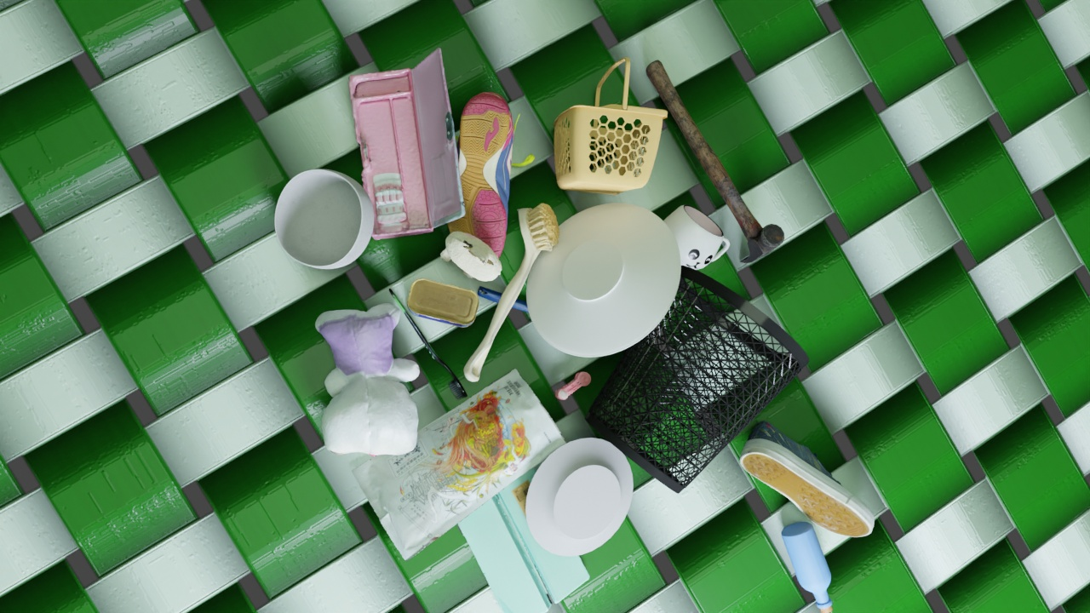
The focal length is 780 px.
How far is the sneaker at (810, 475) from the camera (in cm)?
114.8
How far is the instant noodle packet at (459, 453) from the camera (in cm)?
107.4
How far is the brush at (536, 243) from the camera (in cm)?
108.9
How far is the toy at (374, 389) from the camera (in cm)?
105.6
